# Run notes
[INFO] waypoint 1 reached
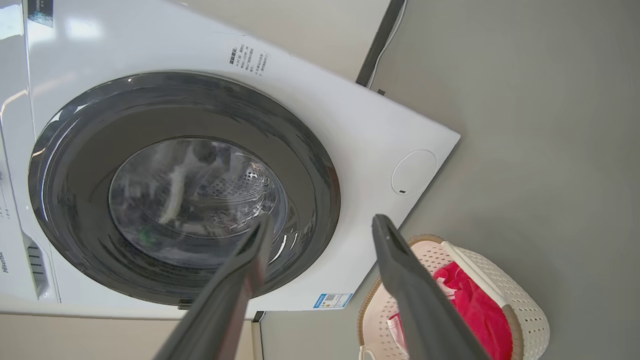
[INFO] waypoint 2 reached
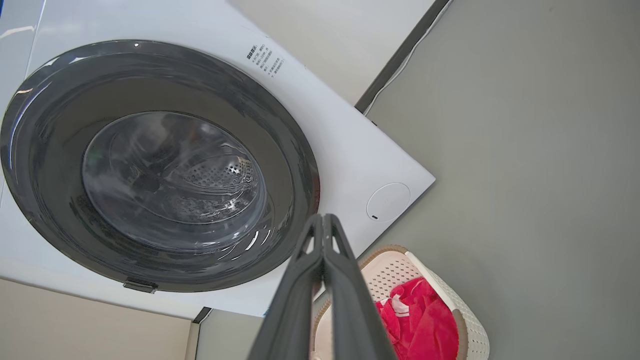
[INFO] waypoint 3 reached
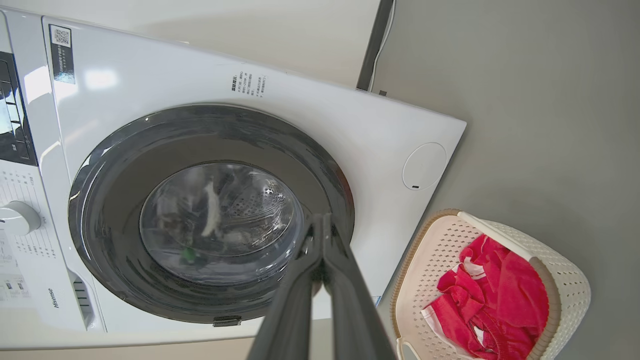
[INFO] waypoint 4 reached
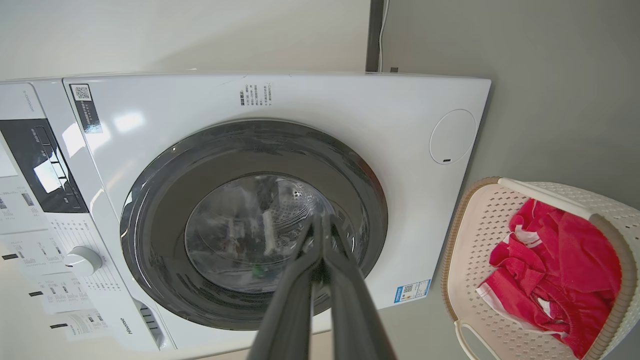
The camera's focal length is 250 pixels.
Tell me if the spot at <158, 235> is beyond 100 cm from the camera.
no

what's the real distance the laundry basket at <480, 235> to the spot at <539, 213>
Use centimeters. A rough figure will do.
10

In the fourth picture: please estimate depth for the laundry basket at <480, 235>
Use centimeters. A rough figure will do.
44

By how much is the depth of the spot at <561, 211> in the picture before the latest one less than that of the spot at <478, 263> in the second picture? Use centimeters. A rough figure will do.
8

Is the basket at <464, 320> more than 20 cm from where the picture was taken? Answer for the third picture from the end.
yes

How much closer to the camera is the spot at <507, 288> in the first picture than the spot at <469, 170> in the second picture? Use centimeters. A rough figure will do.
21

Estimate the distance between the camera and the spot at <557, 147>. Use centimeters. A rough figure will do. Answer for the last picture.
37

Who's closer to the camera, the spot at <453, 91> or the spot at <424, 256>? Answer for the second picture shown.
spot at <424, 256>

